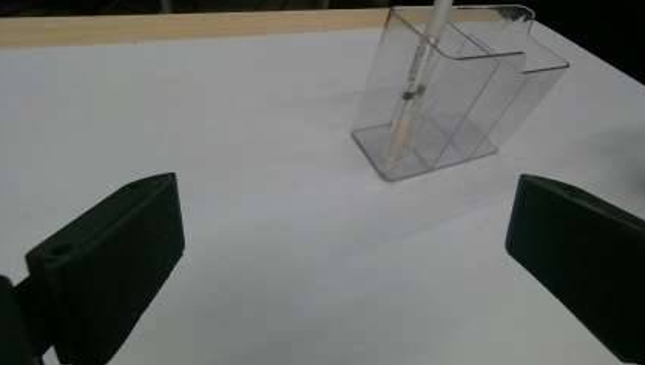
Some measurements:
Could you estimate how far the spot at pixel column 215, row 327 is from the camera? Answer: The depth is 16.4 centimeters.
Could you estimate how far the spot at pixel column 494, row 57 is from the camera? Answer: The depth is 18.3 centimeters.
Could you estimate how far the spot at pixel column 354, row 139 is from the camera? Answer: The depth is 27.1 centimeters.
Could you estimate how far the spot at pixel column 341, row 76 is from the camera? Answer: The depth is 33.0 centimeters.
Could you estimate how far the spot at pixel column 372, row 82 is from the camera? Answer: The depth is 23.2 centimeters.
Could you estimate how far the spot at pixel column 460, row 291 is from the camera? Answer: The depth is 19.9 centimeters.
